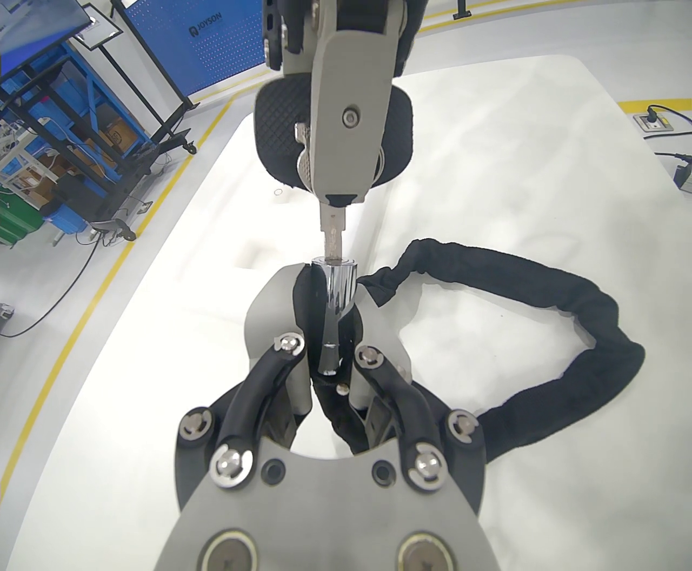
I'd like the distance from the camera to point (436, 202). Measure in m. Reply in plain English.

From the lens, point (436, 202) is about 0.272 m away.

Estimate depth: point (406, 433). Measure in m. Reply in plain English.

In this image, the depth of point (406, 433) is roughly 0.064 m.

How far off is point (430, 344) from whoever took this picture (m)? Reply in plain English.

In this image, the depth of point (430, 344) is roughly 0.198 m.

Can you tell if point (541, 389) is more than 0.07 m away from the camera?

yes

